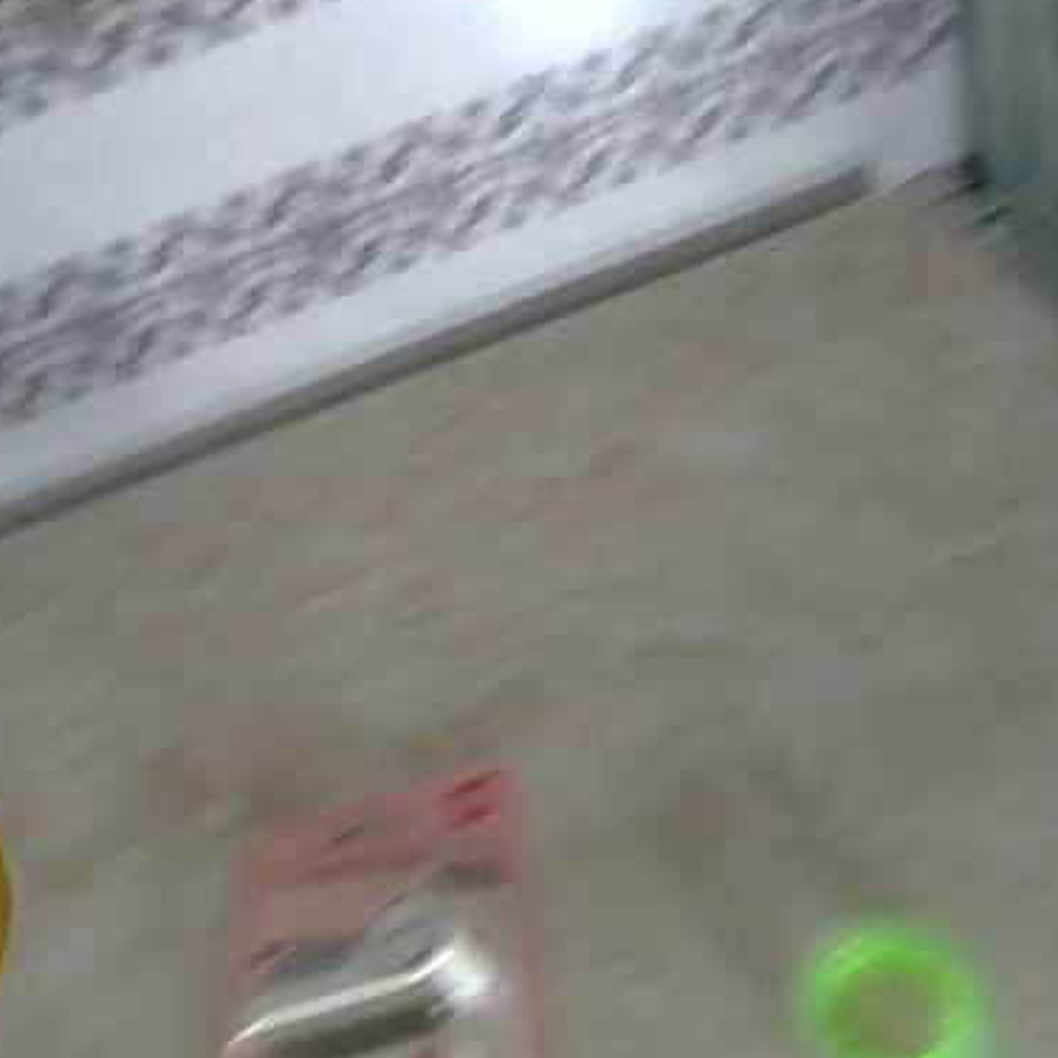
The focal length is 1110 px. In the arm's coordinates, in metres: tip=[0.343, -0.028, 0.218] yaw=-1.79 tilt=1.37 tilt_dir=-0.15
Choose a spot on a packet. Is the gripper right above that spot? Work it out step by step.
Packet: at (387, 969)
Going straight down, the gripper lands: below the picture
Gap right in the picture ≈ -0.100 m
Gap up in the picture ≈ 0.093 m
Picture right, in the arm's axes = (cos(yaw), sin(yaw)) = (cos(-1.79), sin(-1.79)) = (-0.217, -0.976)
Picture up, in the arm's axes = (-sin(yaw), cos(yaw)) = (0.976, -0.217)
Move = gap right · picture right + gap up · picture up = -0.100 · (-0.217, -0.976) + 0.093 · (0.976, -0.217) = (0.112, 0.077) m
New position = tip + move = (0.343, -0.028) + (0.112, 0.077) = (0.455, 0.049) m
Distance to move = √(0.112² + 0.077²) = 0.136 m
Lined up (within 0.02 m)? 0.136 ≥ 0.02, so no
